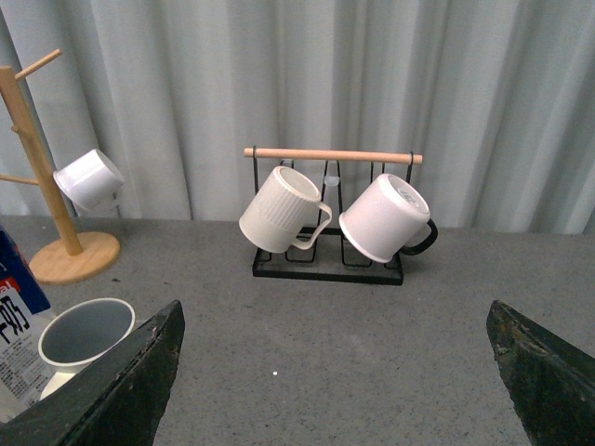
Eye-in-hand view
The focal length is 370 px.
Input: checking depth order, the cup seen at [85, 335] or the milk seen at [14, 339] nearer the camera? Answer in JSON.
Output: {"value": "milk"}
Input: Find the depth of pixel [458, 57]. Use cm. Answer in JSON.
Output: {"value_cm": 56.9}
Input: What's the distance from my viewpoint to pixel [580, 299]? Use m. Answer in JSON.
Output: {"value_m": 0.516}
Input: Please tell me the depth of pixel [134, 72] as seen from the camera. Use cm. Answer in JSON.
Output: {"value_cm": 54.9}
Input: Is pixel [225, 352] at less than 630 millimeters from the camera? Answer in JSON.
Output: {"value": true}
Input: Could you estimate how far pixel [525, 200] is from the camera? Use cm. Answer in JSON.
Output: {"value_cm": 65.6}
